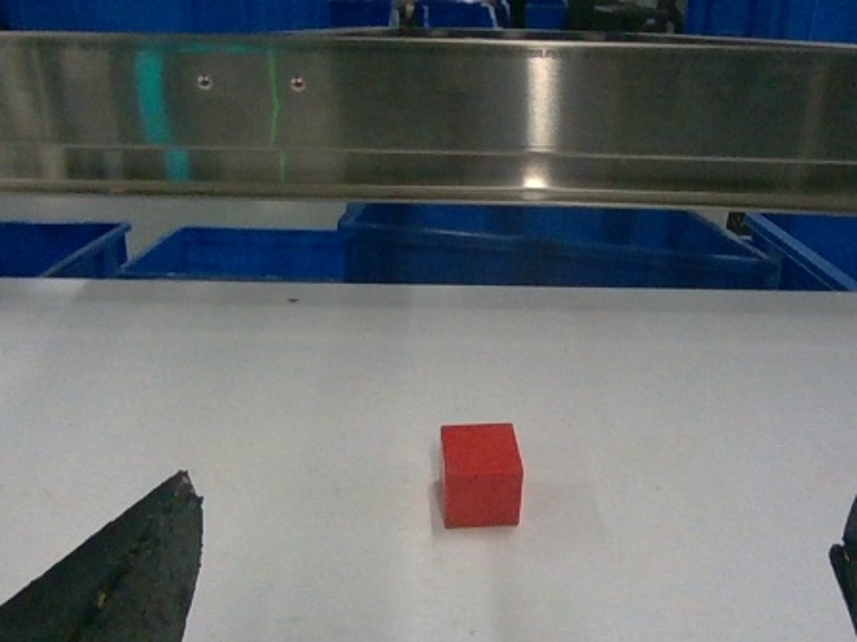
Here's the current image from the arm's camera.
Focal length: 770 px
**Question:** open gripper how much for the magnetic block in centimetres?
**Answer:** 3.7 centimeters

